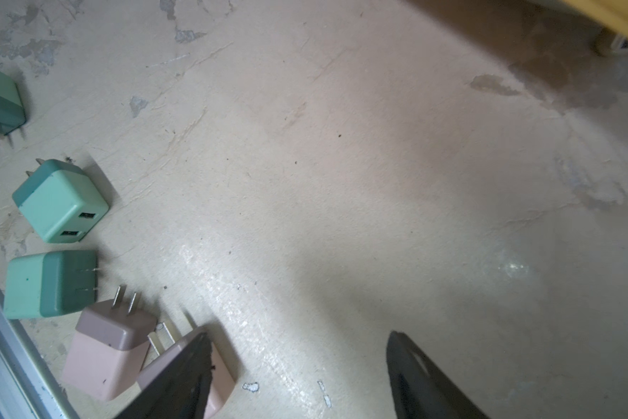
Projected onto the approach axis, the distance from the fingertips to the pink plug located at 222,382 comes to 31 mm.
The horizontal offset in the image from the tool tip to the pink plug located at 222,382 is 52 mm left.
